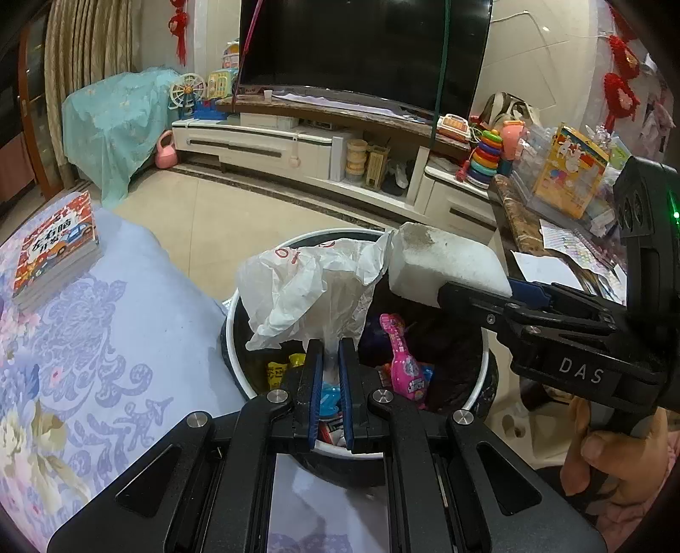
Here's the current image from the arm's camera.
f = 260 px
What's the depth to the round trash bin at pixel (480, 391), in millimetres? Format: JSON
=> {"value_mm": 152}
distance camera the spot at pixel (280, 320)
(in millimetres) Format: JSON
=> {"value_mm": 99}
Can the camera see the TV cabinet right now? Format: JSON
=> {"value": true}
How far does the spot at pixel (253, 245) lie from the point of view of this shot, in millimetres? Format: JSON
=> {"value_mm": 1026}
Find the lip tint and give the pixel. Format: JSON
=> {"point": null}
